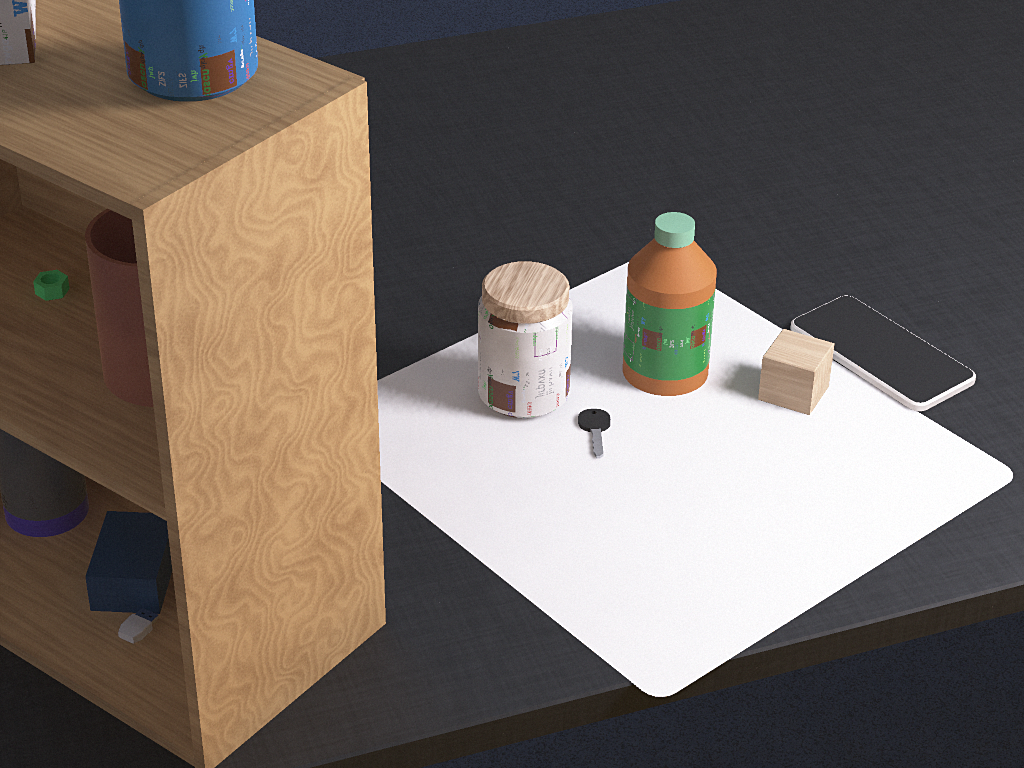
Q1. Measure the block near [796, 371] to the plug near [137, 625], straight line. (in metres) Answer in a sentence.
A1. From the block near [796, 371] to the plug near [137, 625] it is 0.54 meters.

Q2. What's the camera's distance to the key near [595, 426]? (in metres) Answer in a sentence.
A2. From the lens, the key near [595, 426] is about 1.58 meters away.

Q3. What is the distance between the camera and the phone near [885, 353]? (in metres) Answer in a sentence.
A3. The phone near [885, 353] is at a depth of 1.65 meters.

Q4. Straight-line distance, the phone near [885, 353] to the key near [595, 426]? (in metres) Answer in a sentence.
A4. The distance from the phone near [885, 353] to the key near [595, 426] is 0.25 meters.

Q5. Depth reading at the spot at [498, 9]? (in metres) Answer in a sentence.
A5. The depth of the spot at [498, 9] is 3.76 meters.

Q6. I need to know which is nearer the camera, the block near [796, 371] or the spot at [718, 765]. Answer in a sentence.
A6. Between the block near [796, 371] and the spot at [718, 765], the one more in the foreground is the block near [796, 371].

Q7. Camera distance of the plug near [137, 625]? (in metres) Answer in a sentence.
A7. Along the camera's viewing axis, the plug near [137, 625] is 1.38 meters out.

